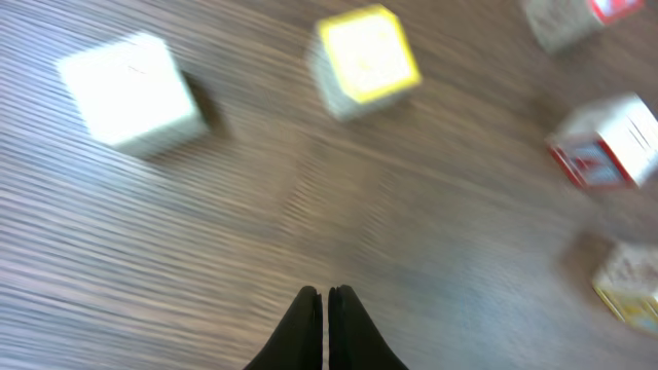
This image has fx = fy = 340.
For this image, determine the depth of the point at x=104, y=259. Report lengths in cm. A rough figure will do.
Around 13 cm.

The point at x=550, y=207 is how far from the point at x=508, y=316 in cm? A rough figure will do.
Around 6 cm.

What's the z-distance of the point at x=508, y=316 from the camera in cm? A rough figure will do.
Around 17 cm.

